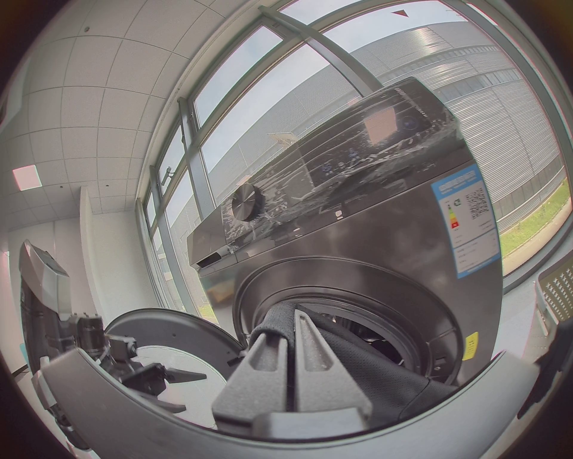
From the viewpoint of this photo, the point at (180,333) is 25.6 cm away.
Seen from the camera, of the point at (175,230) and the point at (361,116) the further one is the point at (175,230).
In this image, the depth of the point at (411,240) is roughly 13.7 cm.
For the point at (400,329) versus the point at (221,132), closer to the camera is the point at (400,329).
The point at (361,116) lies at a distance from the point at (411,240) of about 15.0 cm.
By my estimate, the point at (207,137) is 138.8 cm from the camera.
Measured in 3D, the distance from the point at (175,230) to the point at (180,333) is 233.7 cm.
